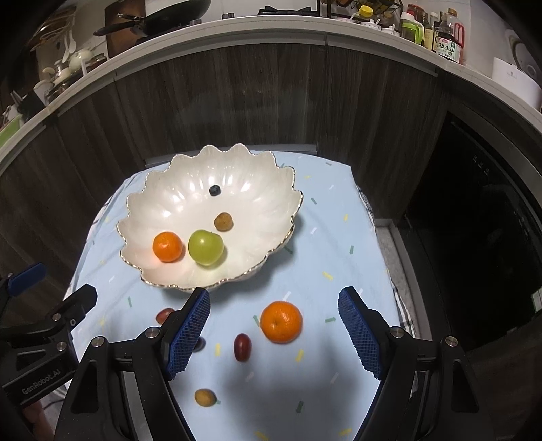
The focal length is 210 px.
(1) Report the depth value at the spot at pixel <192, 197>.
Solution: 37.1 cm
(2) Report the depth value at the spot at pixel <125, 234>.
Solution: 25.7 cm
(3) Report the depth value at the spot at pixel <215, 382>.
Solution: 19.1 cm
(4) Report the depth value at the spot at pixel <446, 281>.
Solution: 49.4 cm
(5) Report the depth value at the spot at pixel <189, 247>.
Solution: 26.2 cm
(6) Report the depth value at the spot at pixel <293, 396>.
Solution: 18.1 cm
